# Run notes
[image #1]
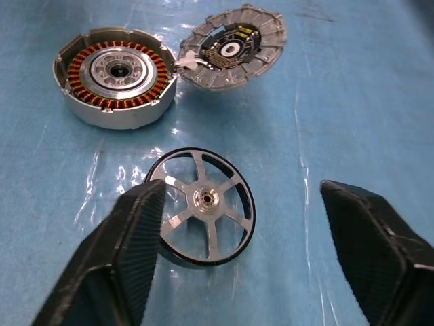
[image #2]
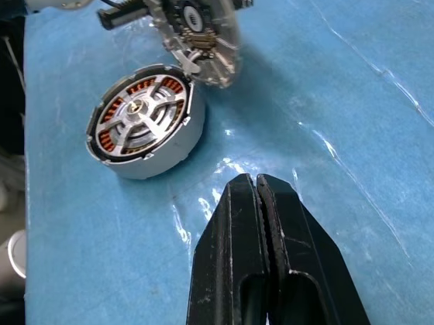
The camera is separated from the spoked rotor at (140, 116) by 9.1 in.
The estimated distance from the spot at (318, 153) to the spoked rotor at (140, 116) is 5.2 in.
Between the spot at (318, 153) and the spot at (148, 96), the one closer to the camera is the spot at (318, 153).
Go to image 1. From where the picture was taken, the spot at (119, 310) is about 2.5 in away.
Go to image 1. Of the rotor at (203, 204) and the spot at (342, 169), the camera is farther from the spot at (342, 169).
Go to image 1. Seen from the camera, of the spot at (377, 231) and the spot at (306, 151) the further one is the spot at (306, 151).
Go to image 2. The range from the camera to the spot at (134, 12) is 8.3 in.
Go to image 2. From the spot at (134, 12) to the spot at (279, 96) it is 4.8 in.
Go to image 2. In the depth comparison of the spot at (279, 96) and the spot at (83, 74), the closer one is the spot at (279, 96).
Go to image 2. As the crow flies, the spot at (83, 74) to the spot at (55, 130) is 3.1 in.
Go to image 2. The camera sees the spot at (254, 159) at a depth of 8.4 in.
